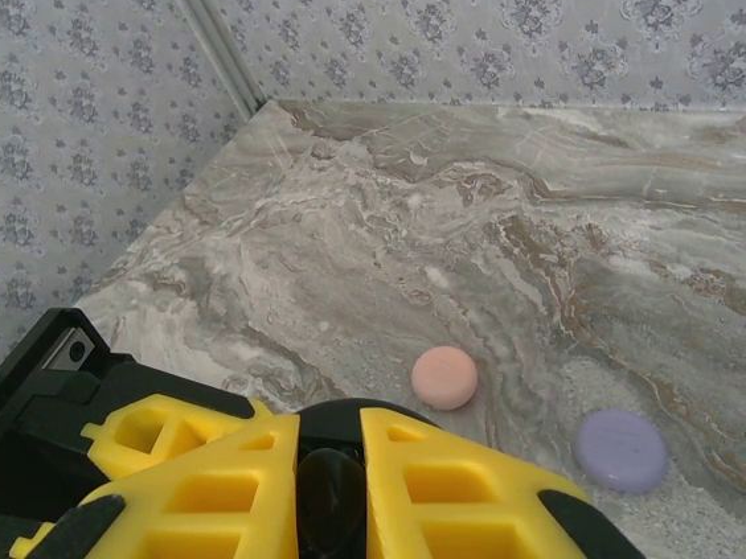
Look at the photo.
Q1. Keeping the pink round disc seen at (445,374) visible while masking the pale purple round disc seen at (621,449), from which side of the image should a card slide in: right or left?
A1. right

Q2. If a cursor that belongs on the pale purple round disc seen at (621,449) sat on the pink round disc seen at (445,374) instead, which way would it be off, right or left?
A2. left

